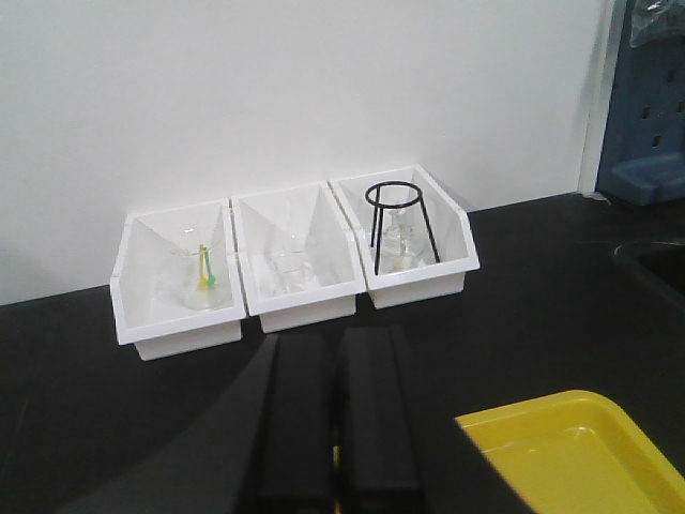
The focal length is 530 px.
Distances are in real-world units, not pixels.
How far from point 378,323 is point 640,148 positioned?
592 millimetres

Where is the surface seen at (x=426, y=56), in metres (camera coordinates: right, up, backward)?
(0.142, 0.269, -0.798)

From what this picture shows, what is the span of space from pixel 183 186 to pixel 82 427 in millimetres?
361

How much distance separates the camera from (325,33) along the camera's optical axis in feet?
2.458

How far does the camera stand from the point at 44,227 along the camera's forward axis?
791 millimetres

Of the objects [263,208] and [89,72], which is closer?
[89,72]

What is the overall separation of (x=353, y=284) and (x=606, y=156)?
553mm

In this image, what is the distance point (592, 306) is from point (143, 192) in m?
0.656

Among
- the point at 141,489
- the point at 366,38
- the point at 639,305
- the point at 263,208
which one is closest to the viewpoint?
the point at 141,489

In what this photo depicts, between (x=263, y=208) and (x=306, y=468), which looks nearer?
(x=306, y=468)

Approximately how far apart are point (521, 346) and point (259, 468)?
0.635 meters

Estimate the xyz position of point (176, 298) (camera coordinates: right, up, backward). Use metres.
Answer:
(-0.231, -0.094, -0.783)

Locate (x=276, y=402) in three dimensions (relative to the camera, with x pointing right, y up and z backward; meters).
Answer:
(-0.010, -0.029, -0.093)

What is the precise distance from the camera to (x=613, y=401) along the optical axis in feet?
1.877

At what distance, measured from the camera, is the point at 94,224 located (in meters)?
0.806

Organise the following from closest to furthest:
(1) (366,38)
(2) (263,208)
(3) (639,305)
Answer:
(3) (639,305), (1) (366,38), (2) (263,208)

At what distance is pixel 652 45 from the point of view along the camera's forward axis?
0.838 meters

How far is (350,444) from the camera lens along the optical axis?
81 mm

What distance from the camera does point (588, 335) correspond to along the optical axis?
66.2cm

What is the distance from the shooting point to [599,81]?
0.876 metres

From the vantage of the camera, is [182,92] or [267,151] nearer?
[182,92]

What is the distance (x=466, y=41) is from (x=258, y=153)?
14.04 inches

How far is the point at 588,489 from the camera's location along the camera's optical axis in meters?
0.488
